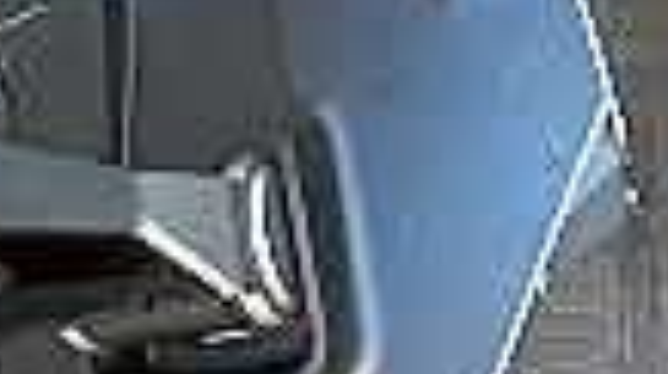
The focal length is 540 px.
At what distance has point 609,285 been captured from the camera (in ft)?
2.19

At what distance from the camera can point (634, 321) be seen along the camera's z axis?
65.7 centimetres

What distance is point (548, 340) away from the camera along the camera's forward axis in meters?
0.68

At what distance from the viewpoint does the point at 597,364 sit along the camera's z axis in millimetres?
660
